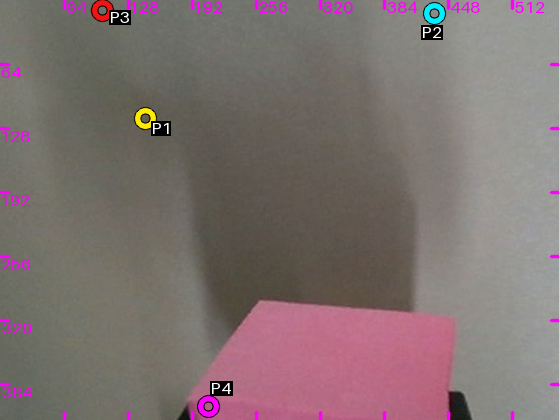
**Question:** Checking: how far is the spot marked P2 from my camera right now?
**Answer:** The estimated depth of the spot marked P2 from the camera is 199 mm.

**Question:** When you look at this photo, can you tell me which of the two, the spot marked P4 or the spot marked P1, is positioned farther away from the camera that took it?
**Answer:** Ranking the spot marked P4 and the spot marked P1 by depth, the farther comes out as the spot marked P1.

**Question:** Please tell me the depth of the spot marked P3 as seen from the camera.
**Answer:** The spot marked P3 appears at a camera distance of 234 mm.

